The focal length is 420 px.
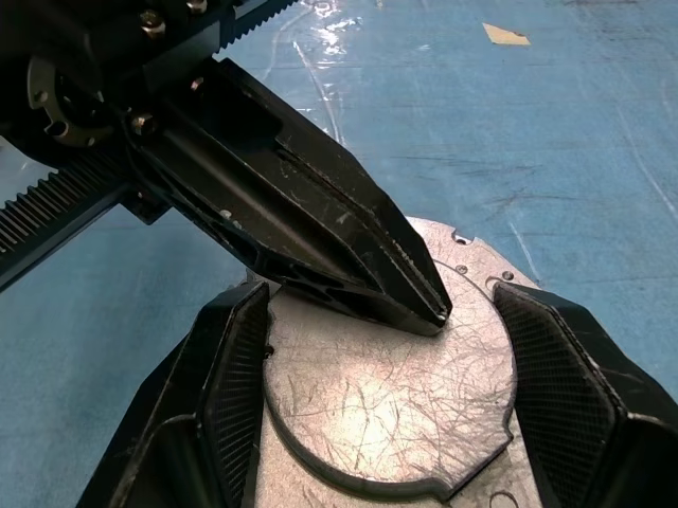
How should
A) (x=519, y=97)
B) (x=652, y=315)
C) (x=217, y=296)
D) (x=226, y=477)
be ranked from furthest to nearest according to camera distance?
(x=519, y=97) → (x=652, y=315) → (x=217, y=296) → (x=226, y=477)

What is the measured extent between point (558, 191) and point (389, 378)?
13.8 centimetres

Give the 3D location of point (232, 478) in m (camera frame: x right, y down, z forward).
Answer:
(-0.017, 0.037, 0.069)

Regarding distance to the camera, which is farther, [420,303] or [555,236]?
[555,236]

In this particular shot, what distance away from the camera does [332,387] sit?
8.3 centimetres

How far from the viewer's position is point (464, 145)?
0.194 meters

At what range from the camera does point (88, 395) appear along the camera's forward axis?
121mm

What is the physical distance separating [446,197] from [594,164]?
2.93 inches

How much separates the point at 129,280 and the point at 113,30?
10.0cm

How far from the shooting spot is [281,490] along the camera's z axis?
0.076m

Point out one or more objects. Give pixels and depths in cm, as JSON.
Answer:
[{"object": "lid", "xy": [386, 396], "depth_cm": 8.1}]

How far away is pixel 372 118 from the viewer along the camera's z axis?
8.03 inches

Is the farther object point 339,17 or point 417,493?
point 339,17

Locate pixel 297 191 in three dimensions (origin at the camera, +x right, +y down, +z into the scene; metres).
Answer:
(-0.007, -0.012, 0.078)

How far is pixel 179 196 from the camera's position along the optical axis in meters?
0.083

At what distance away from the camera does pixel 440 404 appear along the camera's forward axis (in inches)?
3.12

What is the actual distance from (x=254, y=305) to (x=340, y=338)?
2.0cm

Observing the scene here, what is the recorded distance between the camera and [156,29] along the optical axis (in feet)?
0.227
